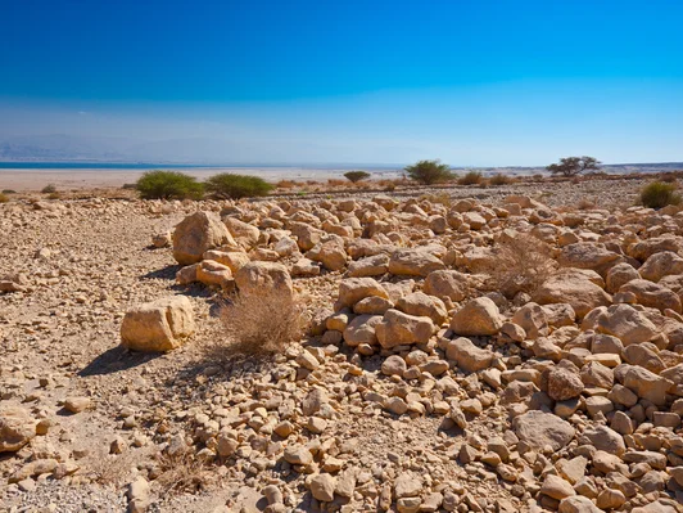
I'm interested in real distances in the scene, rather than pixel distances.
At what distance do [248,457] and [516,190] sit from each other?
73.2 ft

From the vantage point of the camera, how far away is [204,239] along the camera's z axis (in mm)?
6866

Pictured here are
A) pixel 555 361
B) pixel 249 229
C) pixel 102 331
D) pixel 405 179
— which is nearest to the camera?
pixel 555 361

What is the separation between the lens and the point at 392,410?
3.55 m

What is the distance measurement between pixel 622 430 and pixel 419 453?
1.32 m

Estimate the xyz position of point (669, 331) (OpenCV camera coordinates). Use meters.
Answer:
(2.75, 0.62, 4.28)

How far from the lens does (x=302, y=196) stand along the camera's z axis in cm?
2227

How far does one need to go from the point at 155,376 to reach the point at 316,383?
1385 mm

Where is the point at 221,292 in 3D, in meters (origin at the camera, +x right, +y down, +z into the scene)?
(-1.41, 0.42, 5.89)

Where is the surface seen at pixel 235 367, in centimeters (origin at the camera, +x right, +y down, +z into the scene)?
(-87, 91, 414)

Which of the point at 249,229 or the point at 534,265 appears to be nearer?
the point at 534,265

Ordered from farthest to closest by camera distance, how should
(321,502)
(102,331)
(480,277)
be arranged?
(480,277)
(102,331)
(321,502)

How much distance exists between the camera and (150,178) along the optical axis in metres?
17.7

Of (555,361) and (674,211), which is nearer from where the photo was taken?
(555,361)

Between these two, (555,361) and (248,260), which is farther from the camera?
(248,260)

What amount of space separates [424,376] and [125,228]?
7.27m

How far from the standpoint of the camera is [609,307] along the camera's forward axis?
4638mm

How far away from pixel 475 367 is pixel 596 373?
33.3 inches

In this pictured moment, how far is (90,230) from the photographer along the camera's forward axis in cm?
904

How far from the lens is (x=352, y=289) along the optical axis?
16.3 feet

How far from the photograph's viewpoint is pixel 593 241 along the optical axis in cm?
807

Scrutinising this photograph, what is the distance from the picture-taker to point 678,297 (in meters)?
5.09

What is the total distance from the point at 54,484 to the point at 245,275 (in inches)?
109
